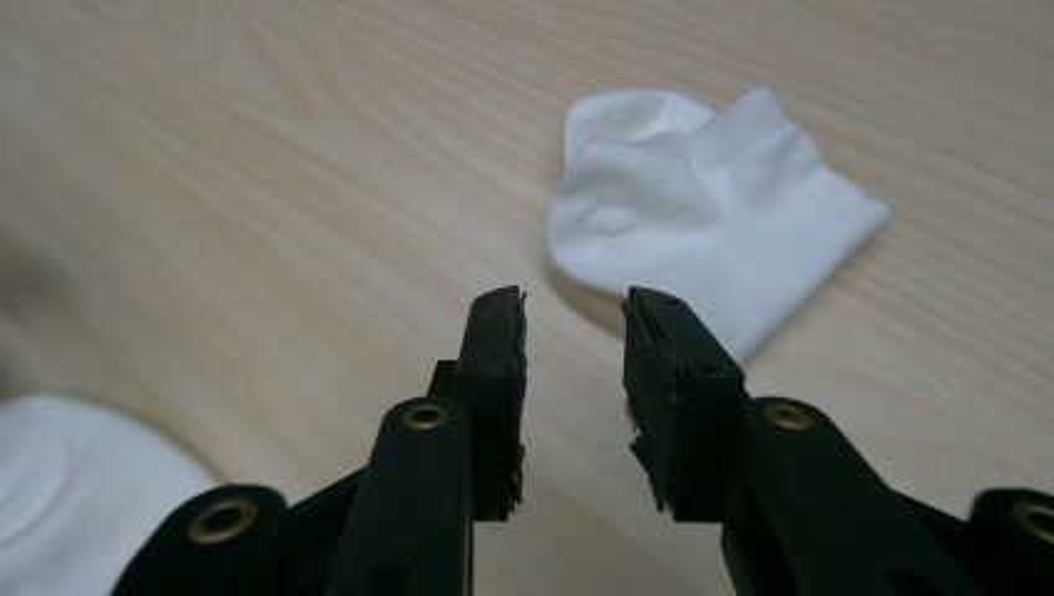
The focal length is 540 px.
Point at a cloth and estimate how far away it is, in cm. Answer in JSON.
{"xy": [704, 212], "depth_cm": 16.7}
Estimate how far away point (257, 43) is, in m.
0.241
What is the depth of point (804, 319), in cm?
16.9
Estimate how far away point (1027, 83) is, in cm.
21.3
